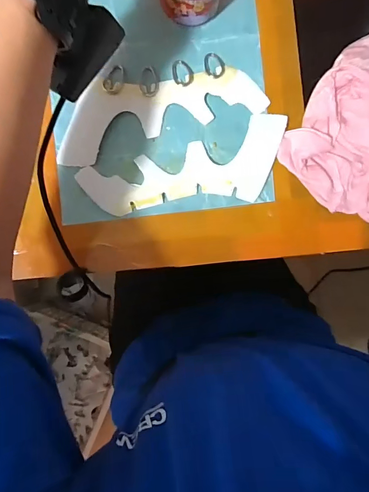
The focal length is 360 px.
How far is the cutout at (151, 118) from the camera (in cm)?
36.6
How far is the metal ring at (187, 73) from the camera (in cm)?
36.9
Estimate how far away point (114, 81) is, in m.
0.359
